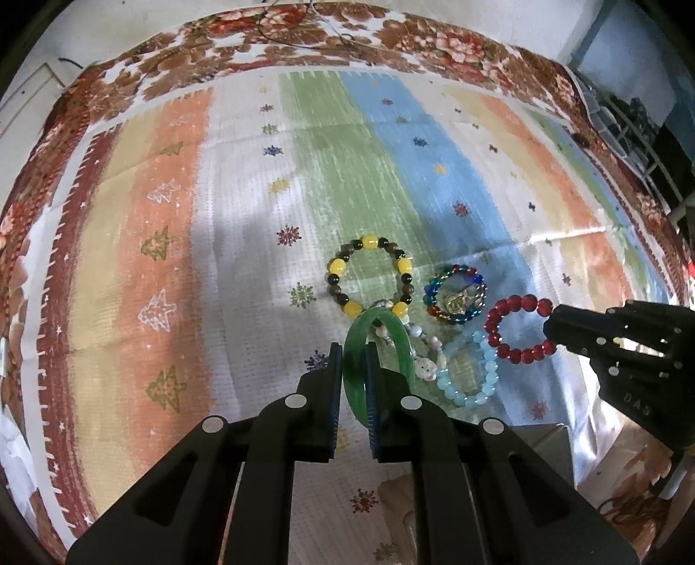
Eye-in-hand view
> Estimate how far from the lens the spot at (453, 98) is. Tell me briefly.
Looks like 0.401 m.
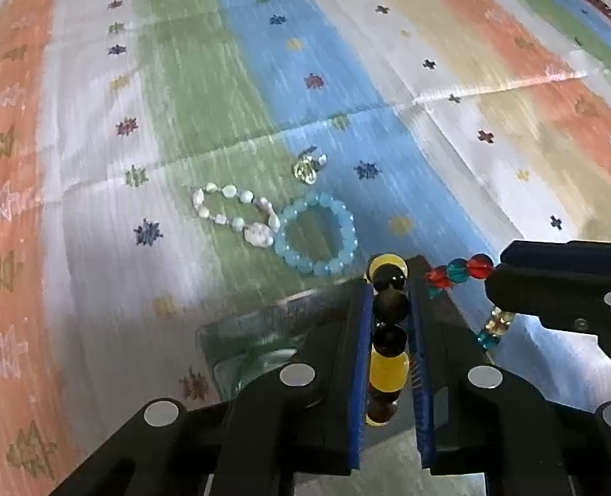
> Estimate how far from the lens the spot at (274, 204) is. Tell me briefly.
Looks like 0.343 m.
